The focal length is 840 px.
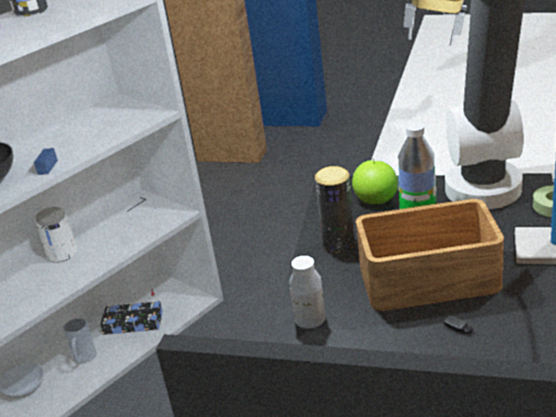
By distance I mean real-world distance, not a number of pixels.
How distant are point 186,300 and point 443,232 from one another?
1375 millimetres

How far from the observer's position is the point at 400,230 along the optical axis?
1.285 metres

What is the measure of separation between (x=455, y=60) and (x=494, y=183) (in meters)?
0.650

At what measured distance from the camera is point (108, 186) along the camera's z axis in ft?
7.969

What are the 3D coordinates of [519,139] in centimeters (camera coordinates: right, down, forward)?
(39.4, -11.3, 135.4)

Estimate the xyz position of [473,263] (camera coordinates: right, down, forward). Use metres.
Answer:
(0.279, 0.078, 1.180)

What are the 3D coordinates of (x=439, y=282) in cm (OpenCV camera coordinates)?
(23.3, 10.7, 119.3)

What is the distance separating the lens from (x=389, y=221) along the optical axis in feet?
4.183

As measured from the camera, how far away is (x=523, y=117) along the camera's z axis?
5.526 feet

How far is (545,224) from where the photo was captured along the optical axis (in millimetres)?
1345

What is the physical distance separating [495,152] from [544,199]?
0.116 meters

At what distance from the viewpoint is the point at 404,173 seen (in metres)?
1.346

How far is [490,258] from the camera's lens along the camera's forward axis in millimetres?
1178

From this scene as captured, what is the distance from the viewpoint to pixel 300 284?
1164 millimetres

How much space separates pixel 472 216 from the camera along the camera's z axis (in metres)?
1.281
